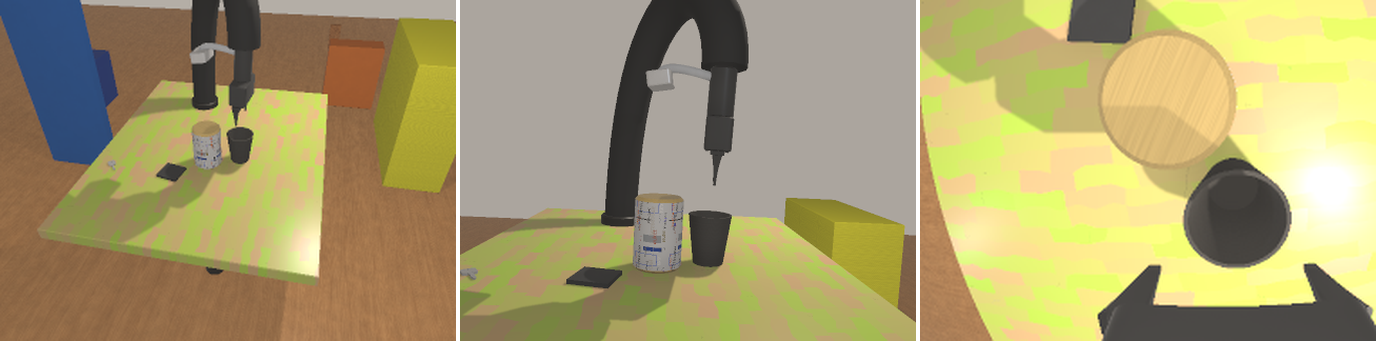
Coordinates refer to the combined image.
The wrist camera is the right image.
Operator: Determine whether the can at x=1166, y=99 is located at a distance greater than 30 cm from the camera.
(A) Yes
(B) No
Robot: B
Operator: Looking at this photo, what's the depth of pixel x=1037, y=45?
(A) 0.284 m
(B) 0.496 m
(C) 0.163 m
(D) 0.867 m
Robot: A
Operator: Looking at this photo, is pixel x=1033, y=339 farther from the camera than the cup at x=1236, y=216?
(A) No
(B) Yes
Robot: B
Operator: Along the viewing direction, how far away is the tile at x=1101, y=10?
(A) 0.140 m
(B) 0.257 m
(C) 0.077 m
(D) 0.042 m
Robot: B
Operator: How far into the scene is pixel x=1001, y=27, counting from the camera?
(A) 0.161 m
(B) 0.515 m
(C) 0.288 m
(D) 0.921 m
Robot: C
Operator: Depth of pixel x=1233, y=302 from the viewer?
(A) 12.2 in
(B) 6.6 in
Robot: A
